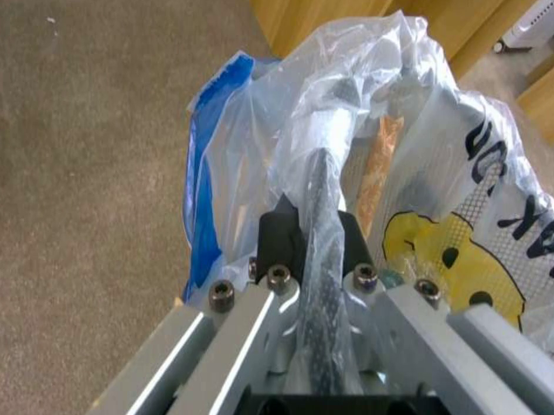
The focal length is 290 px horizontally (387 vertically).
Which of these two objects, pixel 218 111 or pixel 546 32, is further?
pixel 546 32

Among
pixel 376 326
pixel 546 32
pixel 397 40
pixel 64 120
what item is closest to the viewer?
pixel 376 326

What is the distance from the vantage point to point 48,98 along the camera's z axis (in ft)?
1.600

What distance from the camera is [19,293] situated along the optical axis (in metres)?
0.385

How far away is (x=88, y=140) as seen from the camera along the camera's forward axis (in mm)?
491

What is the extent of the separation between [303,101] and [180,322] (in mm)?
84

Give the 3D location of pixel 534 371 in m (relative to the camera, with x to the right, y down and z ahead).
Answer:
(0.057, 0.027, 0.062)

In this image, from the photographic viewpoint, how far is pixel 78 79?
519 mm

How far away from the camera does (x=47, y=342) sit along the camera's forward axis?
1.250 feet

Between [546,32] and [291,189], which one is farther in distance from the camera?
[546,32]

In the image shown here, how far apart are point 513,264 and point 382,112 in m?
0.138

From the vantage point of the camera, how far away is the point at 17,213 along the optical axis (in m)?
0.414

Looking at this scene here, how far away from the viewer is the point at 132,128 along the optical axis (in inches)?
20.86

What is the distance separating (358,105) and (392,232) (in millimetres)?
125

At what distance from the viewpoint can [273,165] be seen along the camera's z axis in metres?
0.136

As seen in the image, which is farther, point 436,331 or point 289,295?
point 289,295

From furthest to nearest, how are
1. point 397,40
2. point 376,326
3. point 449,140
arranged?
point 449,140 → point 397,40 → point 376,326

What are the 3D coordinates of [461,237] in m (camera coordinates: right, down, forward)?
(0.141, 0.017, 0.217)

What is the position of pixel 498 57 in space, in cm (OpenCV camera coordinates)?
(112.4, -57.5, 143.9)

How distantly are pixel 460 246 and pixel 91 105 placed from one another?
587 millimetres

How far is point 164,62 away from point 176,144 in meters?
0.157

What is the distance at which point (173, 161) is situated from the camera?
0.539 m
